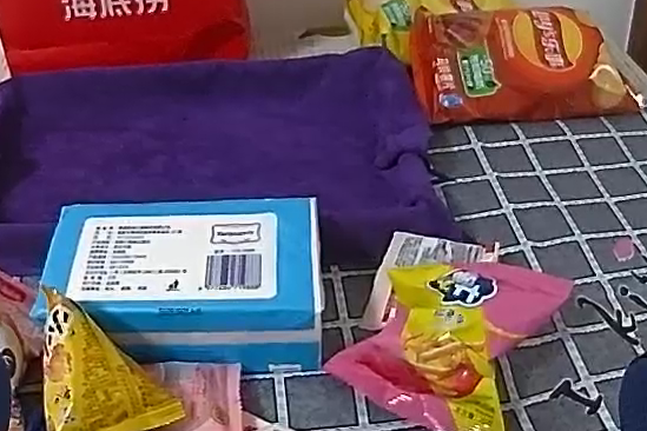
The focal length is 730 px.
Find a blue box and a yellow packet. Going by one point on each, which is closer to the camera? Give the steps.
Blue box: at (173, 279), depth ≈ 37.8 cm
Yellow packet: at (101, 397), depth ≈ 32.0 cm
Depths: 32.0 < 37.8
Answer: yellow packet
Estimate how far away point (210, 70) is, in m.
0.610
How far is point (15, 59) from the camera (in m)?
0.622
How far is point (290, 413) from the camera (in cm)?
37.3
